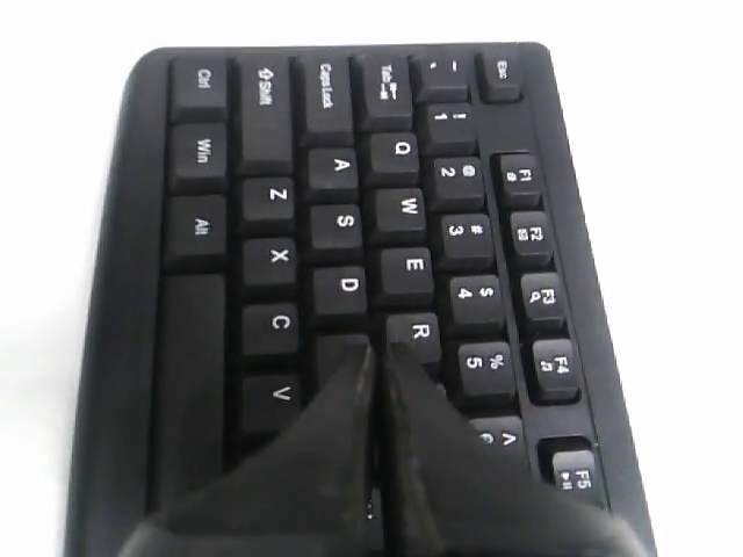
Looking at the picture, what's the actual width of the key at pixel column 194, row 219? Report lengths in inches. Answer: 0.7
